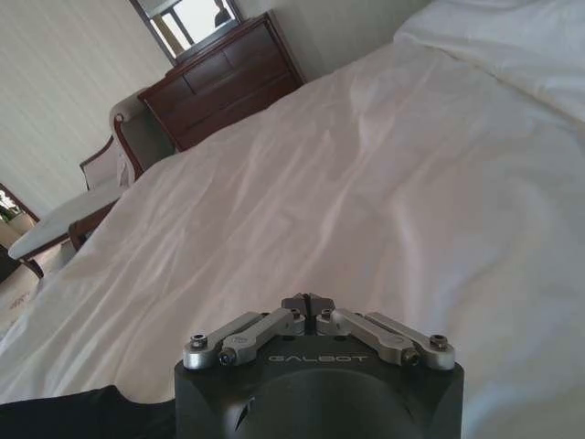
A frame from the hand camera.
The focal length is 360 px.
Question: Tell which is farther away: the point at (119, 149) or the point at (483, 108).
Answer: the point at (119, 149)

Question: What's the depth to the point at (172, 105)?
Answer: roughly 2.77 meters

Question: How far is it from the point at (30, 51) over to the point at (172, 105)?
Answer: roughly 1.43 meters

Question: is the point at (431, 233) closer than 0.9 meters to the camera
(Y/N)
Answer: Y

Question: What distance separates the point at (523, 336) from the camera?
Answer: roughly 0.26 meters

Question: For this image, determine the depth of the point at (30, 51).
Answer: roughly 3.03 meters

